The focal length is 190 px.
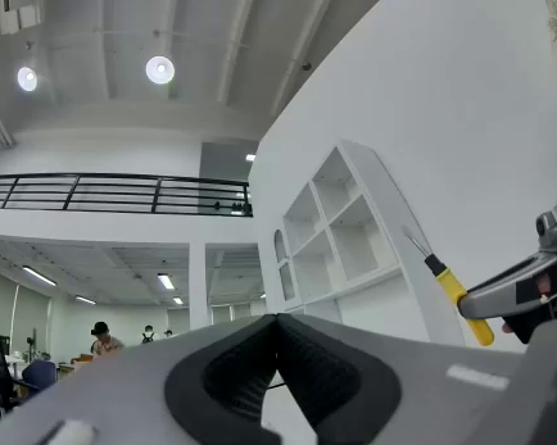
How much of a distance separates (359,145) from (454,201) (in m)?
0.545

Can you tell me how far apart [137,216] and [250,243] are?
167.3 cm

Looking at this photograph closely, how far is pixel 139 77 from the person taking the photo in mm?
3171

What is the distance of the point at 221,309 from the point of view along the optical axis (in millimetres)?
6965

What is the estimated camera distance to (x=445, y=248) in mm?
641

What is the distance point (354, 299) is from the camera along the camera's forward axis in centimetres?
106.8

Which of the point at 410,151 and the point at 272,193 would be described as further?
the point at 272,193

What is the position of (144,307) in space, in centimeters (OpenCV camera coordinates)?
(-448.0, 284.8, 543.1)

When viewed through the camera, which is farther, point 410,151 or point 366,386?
point 410,151

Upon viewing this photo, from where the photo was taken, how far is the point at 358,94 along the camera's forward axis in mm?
1090

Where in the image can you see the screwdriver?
(460,293)

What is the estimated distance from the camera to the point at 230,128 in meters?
4.271

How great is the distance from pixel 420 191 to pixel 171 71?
161.37 inches

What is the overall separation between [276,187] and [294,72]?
3.675 meters

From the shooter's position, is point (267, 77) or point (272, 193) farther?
point (267, 77)

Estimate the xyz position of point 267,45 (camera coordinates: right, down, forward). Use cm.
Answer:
(-24.1, -404.3, 350.2)

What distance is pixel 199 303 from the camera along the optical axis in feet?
7.020

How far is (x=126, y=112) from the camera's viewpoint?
3365mm
